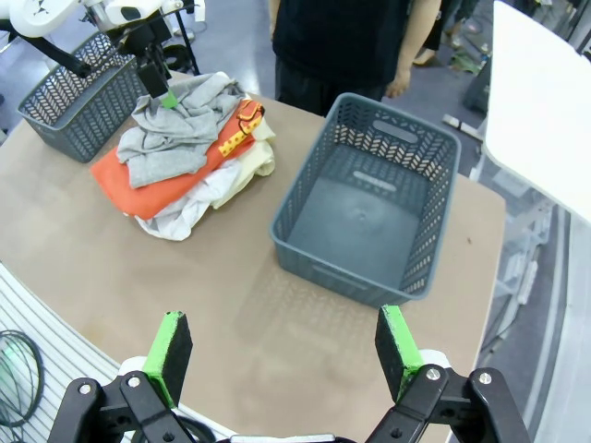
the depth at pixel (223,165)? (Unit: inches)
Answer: 20.8 in.
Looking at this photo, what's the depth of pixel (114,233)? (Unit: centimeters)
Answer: 54.5 cm.
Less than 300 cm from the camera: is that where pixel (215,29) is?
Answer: Yes.
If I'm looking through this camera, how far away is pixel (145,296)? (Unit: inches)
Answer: 19.8 in.
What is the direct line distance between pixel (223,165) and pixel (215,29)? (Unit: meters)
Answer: 2.265 m.
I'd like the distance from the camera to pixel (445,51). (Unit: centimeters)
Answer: 229.2 cm.
